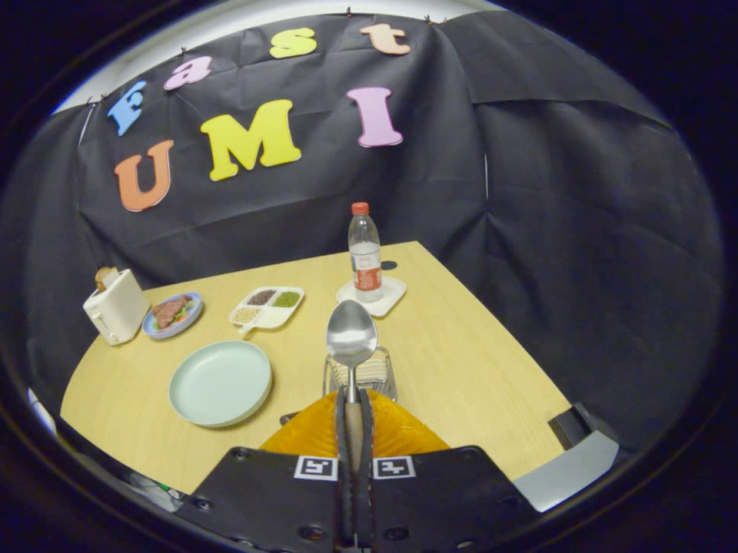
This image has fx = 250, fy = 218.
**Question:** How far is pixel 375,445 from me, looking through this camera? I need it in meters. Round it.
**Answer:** approx. 0.08 m

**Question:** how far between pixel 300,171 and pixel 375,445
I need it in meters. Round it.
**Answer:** approx. 0.90 m

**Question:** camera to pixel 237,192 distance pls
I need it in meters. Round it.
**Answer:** approx. 0.75 m

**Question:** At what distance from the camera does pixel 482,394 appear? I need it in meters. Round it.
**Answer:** approx. 0.27 m

